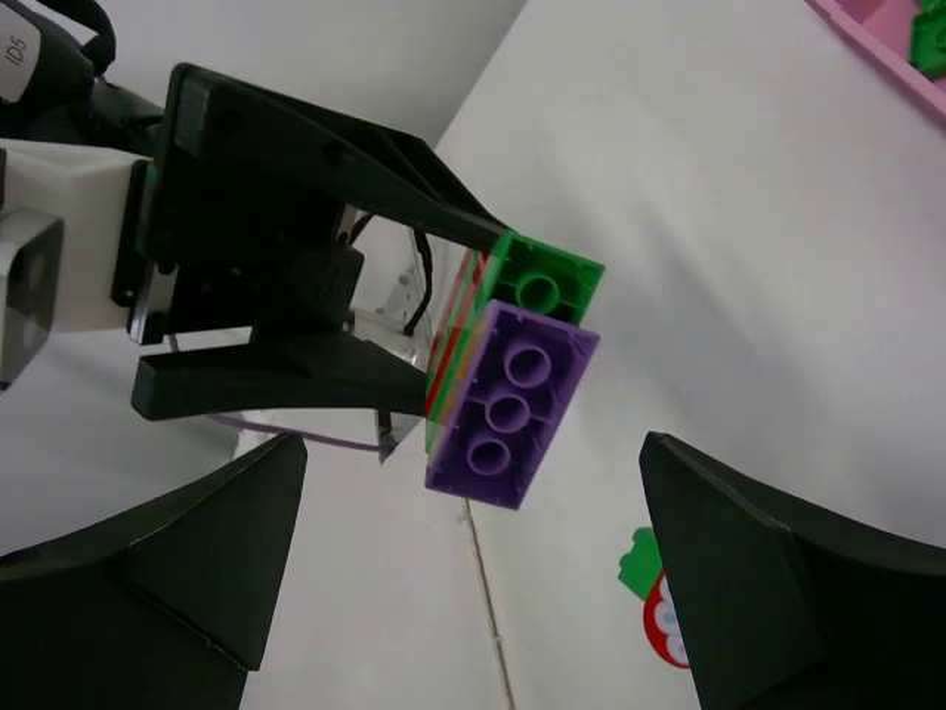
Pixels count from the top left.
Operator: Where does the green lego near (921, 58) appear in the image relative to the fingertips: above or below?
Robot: Above.
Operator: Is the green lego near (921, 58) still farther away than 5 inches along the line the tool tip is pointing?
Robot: Yes.
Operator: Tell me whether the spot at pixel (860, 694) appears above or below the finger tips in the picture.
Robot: Below.
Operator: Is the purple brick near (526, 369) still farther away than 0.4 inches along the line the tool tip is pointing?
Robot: Yes.
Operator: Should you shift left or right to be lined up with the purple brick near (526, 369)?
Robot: Right.
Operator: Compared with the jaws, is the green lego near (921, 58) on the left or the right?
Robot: Right.
